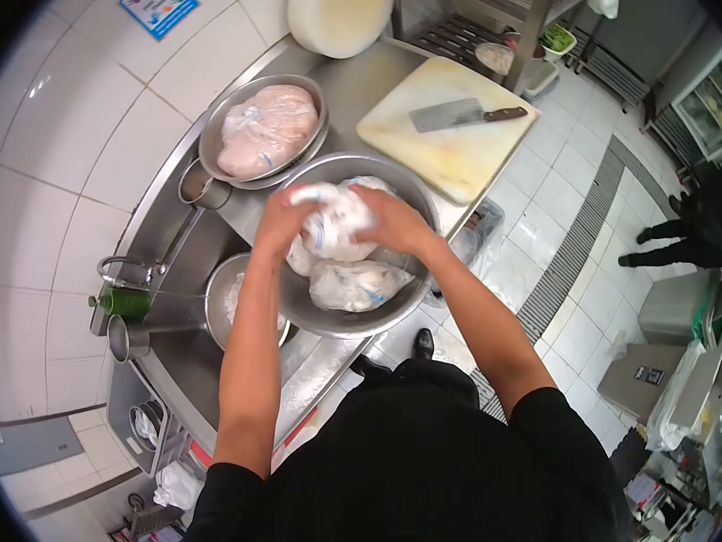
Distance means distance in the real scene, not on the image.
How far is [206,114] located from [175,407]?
2.920 feet

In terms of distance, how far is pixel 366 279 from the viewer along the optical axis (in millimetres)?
518

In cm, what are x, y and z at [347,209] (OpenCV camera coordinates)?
(-2.1, -9.7, 43.4)

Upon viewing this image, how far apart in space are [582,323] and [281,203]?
1661 mm

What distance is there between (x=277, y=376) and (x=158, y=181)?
639 mm

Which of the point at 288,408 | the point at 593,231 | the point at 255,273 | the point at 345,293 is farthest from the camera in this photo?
the point at 593,231

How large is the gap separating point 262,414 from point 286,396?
308 mm

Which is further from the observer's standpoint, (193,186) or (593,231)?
(593,231)

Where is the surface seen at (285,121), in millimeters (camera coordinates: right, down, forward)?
(-170, -332, 540)

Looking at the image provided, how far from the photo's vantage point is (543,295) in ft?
4.25

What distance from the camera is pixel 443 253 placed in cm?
38.9

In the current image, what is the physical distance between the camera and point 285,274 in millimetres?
597

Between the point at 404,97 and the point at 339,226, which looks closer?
the point at 339,226

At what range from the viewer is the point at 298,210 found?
0.38m

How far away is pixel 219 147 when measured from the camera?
0.61 metres

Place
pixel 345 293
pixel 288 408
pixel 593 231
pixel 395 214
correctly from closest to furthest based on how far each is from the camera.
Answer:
pixel 395 214
pixel 345 293
pixel 288 408
pixel 593 231

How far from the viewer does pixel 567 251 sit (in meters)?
1.29

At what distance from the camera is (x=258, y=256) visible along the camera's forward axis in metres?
0.36

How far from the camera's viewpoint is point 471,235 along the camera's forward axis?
3.648 feet

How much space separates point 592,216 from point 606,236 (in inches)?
6.59

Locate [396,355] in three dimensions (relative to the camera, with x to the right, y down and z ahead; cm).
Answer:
(18.3, 43.5, 139.1)

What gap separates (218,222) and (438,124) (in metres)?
0.74

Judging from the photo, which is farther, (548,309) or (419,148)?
(548,309)
